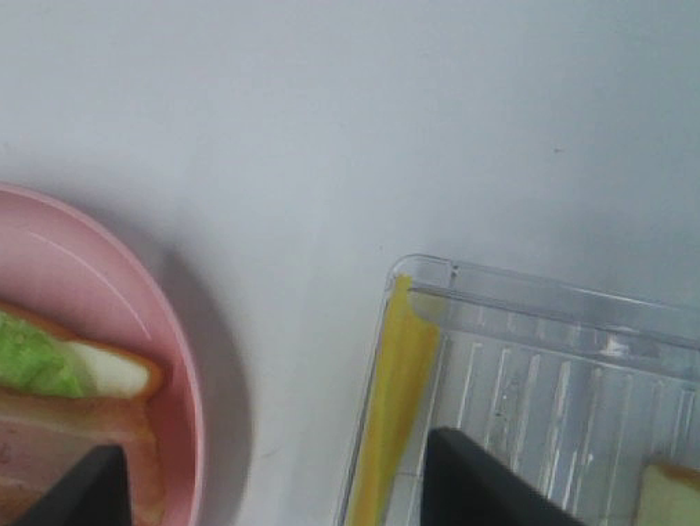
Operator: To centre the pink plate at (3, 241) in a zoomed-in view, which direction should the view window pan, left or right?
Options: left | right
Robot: left
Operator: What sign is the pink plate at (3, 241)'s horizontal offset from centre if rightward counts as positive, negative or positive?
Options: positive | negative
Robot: negative
